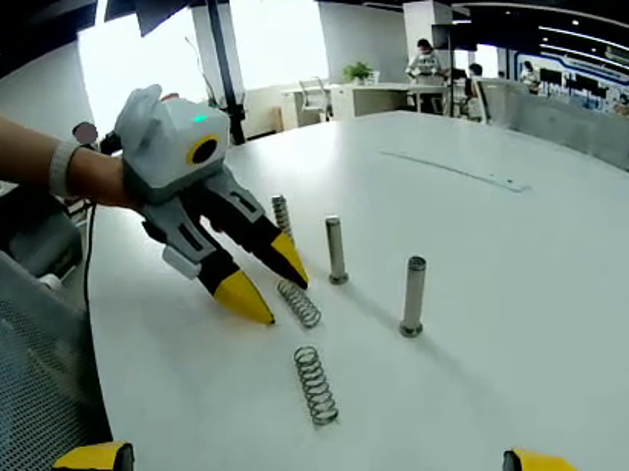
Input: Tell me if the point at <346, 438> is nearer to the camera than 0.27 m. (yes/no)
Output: Yes
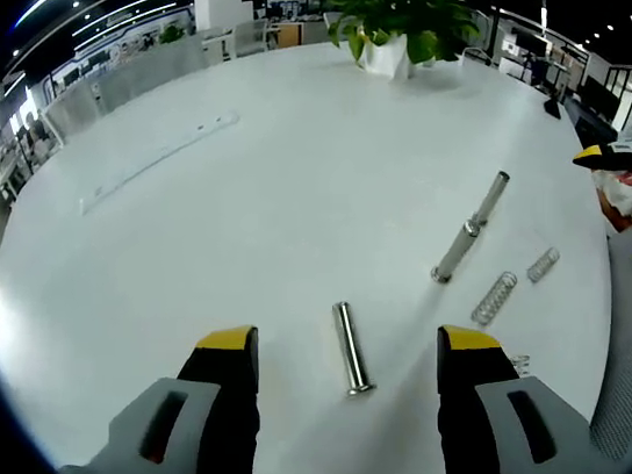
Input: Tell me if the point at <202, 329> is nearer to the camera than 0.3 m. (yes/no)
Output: Yes
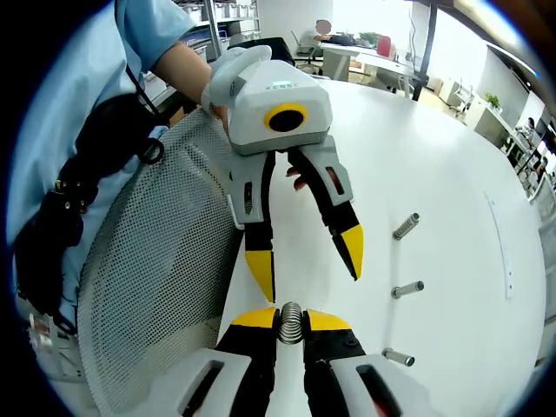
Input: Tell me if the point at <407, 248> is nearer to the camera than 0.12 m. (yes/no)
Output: No
